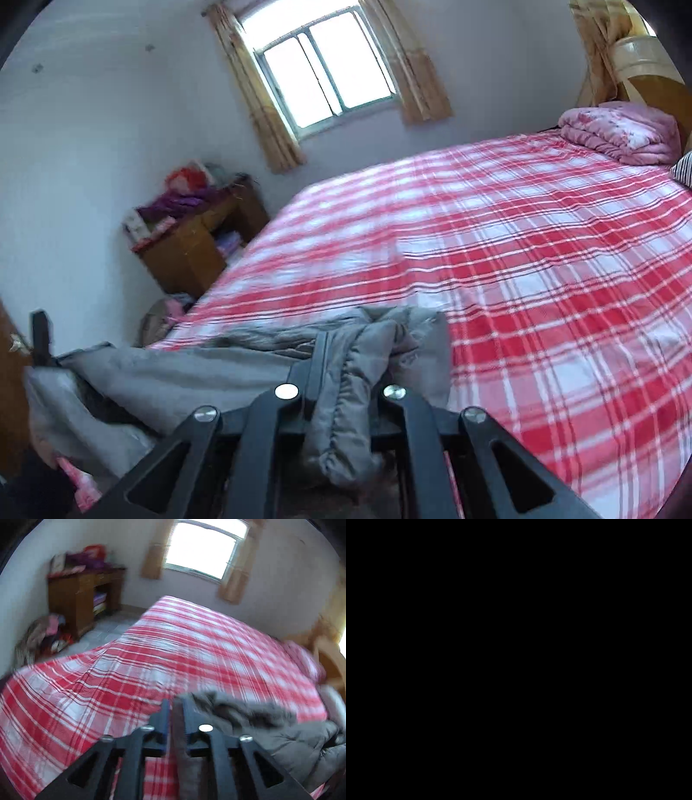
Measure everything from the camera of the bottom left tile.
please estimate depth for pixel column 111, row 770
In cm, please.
Maybe 5.0 centimeters.
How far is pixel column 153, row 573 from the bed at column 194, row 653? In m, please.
Close to 1.746 meters.
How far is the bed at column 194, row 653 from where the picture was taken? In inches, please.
It's 19.6 inches away.
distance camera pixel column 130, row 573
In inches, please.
64.2 inches.
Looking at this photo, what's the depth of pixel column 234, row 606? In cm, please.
I'd say 181.6 centimeters.
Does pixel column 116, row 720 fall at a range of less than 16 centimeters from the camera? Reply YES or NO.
NO
